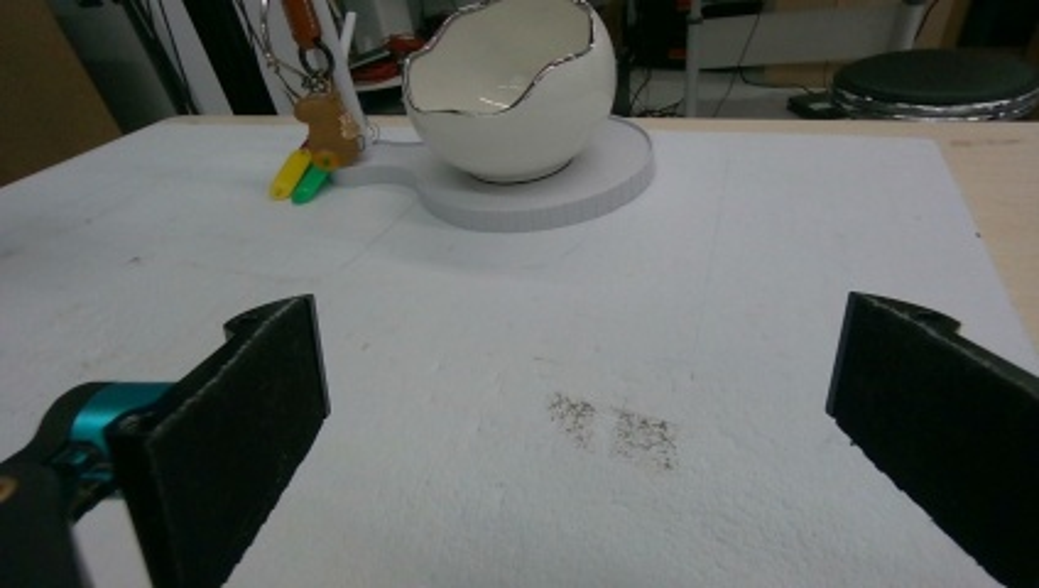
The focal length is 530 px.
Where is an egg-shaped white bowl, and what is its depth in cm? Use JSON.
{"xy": [510, 79], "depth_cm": 38.2}
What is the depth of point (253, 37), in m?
1.347
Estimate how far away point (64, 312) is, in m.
0.320
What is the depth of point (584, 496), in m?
0.179
